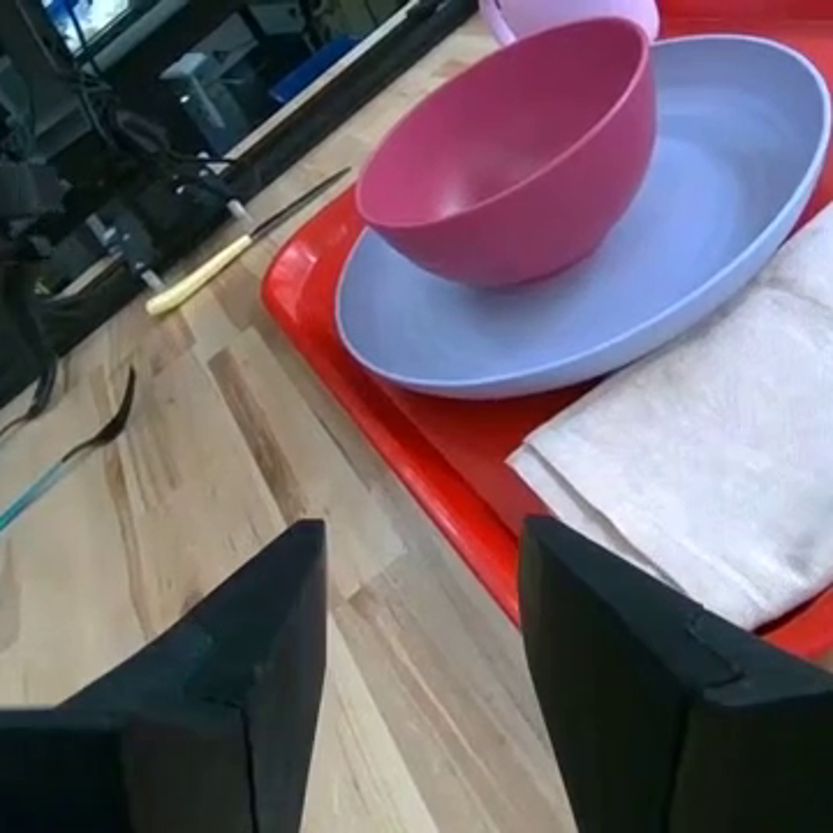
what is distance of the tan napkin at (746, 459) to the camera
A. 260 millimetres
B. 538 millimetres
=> A
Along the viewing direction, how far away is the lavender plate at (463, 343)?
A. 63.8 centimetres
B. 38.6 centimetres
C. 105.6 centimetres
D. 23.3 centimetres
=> B
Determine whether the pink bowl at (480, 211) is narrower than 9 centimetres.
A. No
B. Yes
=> A
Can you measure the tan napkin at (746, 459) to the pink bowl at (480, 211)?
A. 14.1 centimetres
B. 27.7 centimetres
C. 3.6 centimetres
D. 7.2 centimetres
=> A
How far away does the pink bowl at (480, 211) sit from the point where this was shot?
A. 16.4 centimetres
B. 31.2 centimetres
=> B
